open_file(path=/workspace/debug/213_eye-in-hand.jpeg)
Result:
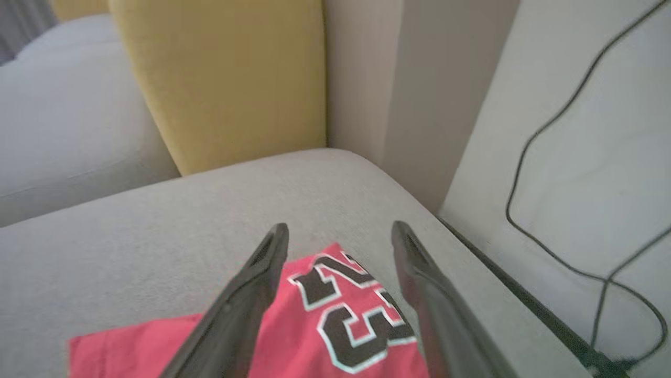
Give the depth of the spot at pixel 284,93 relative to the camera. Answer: 44.1 cm
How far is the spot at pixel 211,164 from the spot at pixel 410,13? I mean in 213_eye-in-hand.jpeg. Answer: 38.9 cm
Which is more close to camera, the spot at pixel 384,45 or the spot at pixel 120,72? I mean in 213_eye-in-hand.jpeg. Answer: The spot at pixel 384,45
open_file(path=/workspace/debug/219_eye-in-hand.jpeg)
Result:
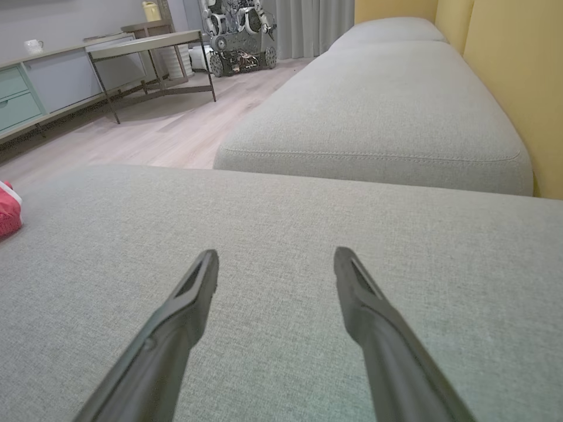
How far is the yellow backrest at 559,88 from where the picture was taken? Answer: 44.1 cm
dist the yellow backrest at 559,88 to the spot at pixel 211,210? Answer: 54.3 cm
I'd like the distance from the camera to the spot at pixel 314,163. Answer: 50.7 cm
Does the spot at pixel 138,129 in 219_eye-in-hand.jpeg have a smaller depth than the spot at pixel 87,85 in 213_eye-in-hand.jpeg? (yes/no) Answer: No
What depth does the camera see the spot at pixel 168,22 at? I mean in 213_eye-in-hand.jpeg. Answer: 32.3 cm
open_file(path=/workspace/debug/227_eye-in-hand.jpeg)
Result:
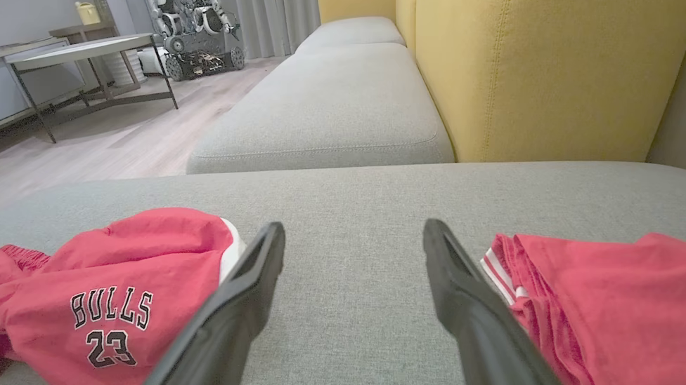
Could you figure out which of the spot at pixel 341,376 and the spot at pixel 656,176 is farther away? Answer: The spot at pixel 656,176
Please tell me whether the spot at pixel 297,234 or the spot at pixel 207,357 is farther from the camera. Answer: The spot at pixel 297,234
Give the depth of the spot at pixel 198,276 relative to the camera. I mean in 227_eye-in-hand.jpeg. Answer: 25.4 cm
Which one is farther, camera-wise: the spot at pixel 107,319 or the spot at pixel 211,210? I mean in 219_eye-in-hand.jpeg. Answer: The spot at pixel 211,210
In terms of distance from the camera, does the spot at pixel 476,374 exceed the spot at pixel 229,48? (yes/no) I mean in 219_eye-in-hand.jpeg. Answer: No
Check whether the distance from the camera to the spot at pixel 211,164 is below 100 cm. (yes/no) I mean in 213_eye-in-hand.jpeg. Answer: Yes
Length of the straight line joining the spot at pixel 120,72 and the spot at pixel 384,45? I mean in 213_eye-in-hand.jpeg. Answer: 78.3 cm
